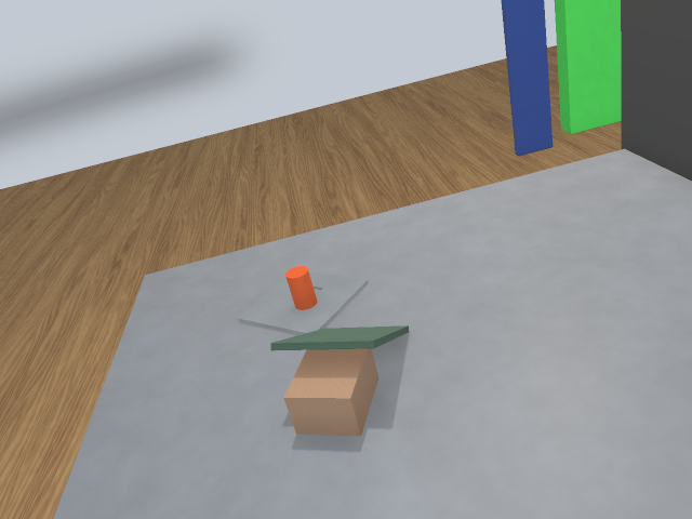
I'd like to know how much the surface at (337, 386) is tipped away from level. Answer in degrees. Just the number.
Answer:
0
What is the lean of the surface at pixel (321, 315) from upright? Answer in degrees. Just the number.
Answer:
89
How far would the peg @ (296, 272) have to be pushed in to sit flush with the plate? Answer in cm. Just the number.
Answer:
6.1
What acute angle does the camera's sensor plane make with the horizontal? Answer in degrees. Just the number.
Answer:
63
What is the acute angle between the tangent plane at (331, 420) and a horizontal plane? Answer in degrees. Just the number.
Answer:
90
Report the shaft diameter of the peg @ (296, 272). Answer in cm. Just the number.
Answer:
3.8
